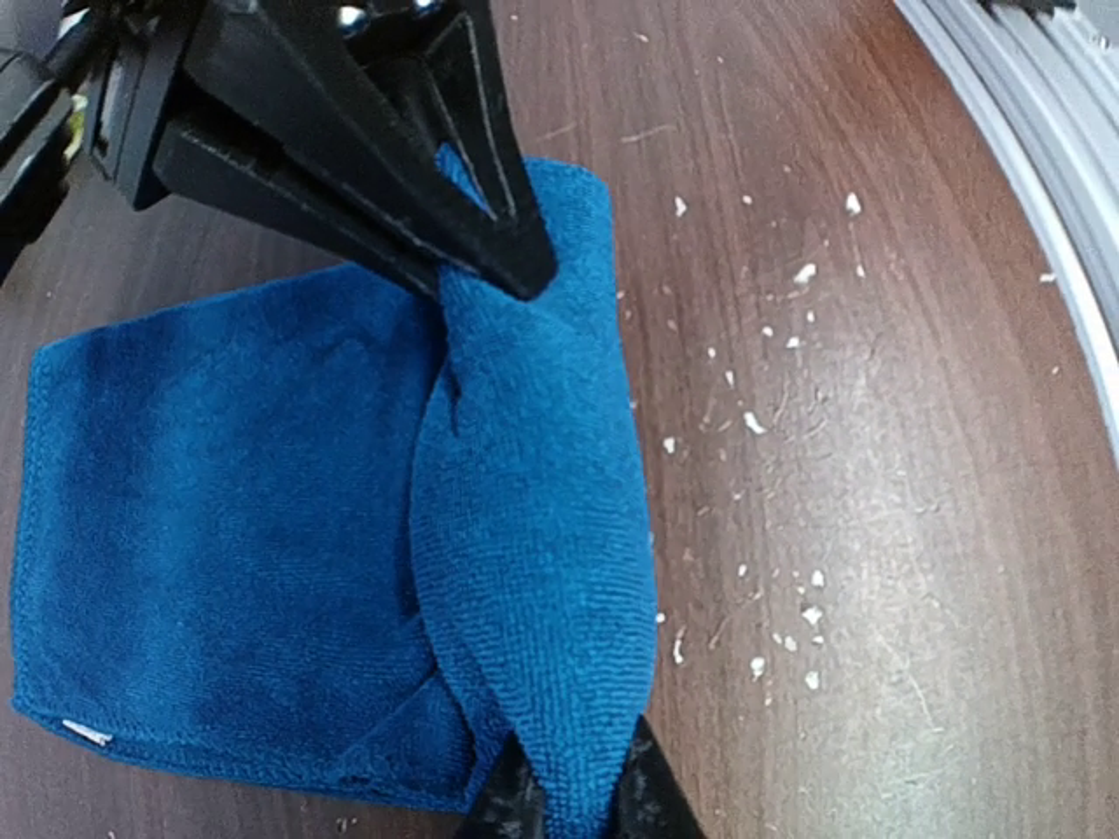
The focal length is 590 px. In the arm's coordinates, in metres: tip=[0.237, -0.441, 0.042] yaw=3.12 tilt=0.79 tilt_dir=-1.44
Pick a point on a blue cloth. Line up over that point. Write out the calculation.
Blue cloth: pixel (333, 549)
Where the gripper would land: (581, 742)
Offset right in the image: about -0.063 m
Offset up in the image: about 0.038 m
Image right, in the arm's axes = (cos(yaw), sin(yaw)) = (cos(3.12), sin(3.12)) = (-1.000, 0.022)
Image up, in the arm's axes = (-sin(yaw), cos(yaw)) = (-0.022, -1.000)
Move = offset right * image right + offset up * image up = -0.063 * (-1.000, 0.022) + 0.038 * (-0.022, -1.000) = (0.062, -0.039) m
Goal = tip + move = (0.237, -0.441) + (0.062, -0.039) = (0.299, -0.480) m
Distance to move = sqrt(0.062^2 + (-0.039)^2) = 0.073 m
Lined up before the move (within 0.02 m)? 0.073 >= 0.02, so no
